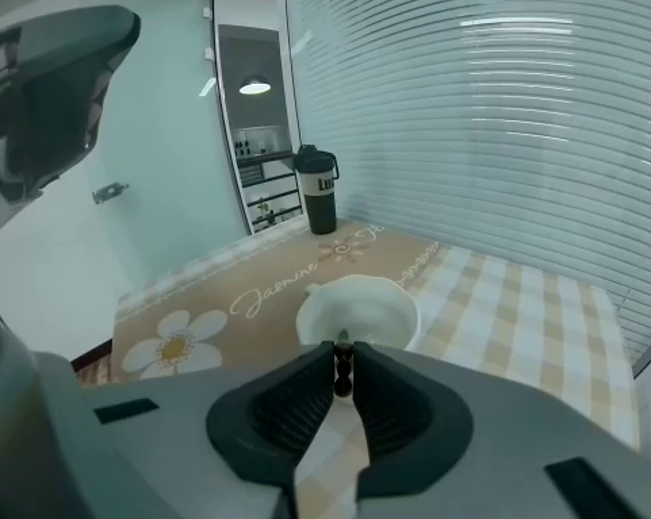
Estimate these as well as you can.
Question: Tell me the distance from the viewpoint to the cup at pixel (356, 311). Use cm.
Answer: Approximately 21.3 centimetres.

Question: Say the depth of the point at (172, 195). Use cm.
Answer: Depth: 103.7 centimetres.

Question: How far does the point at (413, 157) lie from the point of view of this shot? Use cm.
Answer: That's 38.1 centimetres.

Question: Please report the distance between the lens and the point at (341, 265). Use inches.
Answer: Looks like 15.0 inches.

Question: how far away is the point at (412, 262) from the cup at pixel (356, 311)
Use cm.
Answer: Close to 19.7 centimetres.

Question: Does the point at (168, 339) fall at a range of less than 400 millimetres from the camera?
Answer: Yes.

